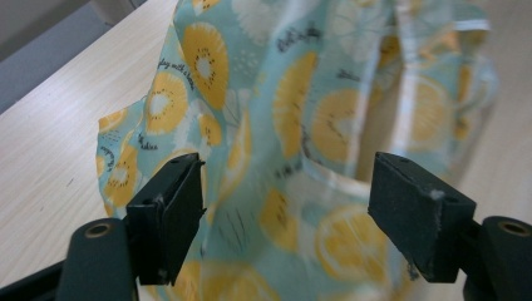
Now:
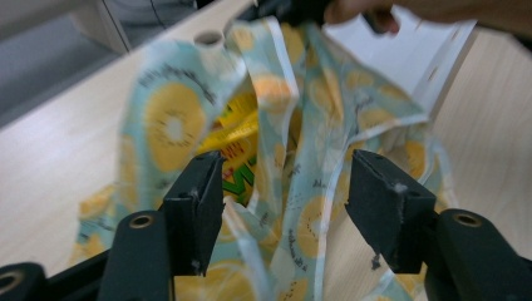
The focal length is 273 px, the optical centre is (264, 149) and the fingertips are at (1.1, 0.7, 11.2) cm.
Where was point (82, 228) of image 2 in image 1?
[101, 142]
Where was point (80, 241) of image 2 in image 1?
[101, 154]
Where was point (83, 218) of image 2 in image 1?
[101, 133]
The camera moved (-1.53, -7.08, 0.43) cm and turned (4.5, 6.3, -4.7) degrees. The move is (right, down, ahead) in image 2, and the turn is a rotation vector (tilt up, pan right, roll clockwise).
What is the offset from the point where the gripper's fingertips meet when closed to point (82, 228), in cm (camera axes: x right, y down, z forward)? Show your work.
Same point in image 1: (101, 142)
Lens distortion: small
With the camera's turn undone = (101, 142) rotated by (-4.5, -6.3, 4.7) degrees = (58, 148)
Shift in y = 148 - 228 = -80 px
Pixels from centre = 148 - 149 = -1 px
Depth = (focal length * move down - pixels from centre * move ahead) / shift = (273 * (-7.08) - (-1) * 0.43) / (-80) = (-1932.84 - (-0.43)) / (-80) = -1932.41 / (-80) = 24.2 cm
Right of the camera: about -16.4 cm
Down from the camera: about 7.1 cm
From the fingertips = (right, down, depth) - fingertips = (-16.4, 7.1, 24.2) - (1.1, 0.7, 11.2) = (-17.5, 6.4, 13.0) cm
Between the fingers? no
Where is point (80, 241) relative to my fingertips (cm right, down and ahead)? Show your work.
Same point in image 1: (101, 154)
Lens distortion: small
With the camera's turn undone = (101, 154) rotated by (-4.5, -6.3, 4.7) degrees = (56, 161)
Shift in y = 161 - 241 = -80 px
Pixels from centre = 161 - 149 = 12 px
Depth = (focal length * move down - pixels from centre * move ahead) / shift = (273 * (-7.08) - 12 * 0.43) / (-80) = (-1932.84 - 5.16) / (-80) = -1938 / (-80) = 24.2 cm
Right of the camera: about -16.5 cm
Down from the camera: about 8.2 cm
From the fingertips = (right, down, depth) - fingertips = (-16.5, 8.2, 24.2) - (1.1, 0.7, 11.2) = (-17.6, 7.5, 13.0) cm
Between the fingers? no
